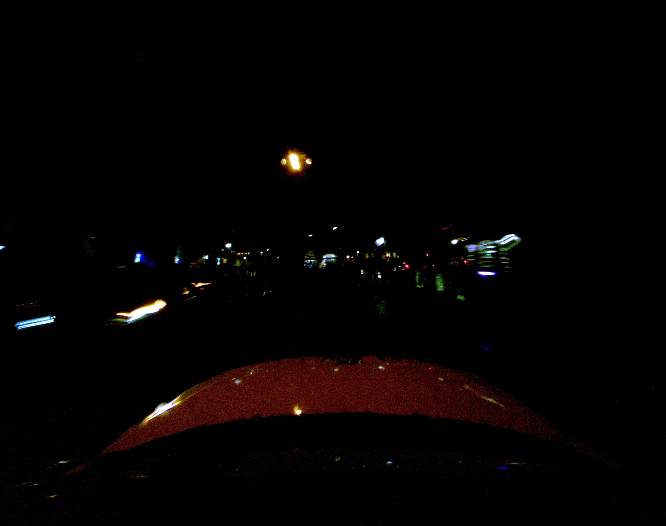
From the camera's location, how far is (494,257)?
7806 mm

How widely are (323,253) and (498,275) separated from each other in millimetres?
27315

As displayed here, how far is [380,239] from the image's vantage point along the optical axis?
75.4 feet

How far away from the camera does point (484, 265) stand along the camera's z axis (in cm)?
879

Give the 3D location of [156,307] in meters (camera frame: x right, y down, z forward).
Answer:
(-2.92, 0.73, 4.01)

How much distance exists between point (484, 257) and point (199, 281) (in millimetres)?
8717

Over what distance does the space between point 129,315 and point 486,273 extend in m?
9.26

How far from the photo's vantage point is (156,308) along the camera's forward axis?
4.06 meters

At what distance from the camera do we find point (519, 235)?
680cm

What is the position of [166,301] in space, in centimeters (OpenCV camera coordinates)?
(-289, 66, 420)

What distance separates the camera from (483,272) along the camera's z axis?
838cm

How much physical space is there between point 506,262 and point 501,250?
0.40 m

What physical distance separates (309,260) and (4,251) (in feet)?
82.0

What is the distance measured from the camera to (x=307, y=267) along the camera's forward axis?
32.0m

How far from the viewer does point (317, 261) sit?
32123 mm

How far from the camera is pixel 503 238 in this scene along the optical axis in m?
7.71

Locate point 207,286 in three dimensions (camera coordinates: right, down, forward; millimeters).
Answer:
(-2741, 527, 5252)
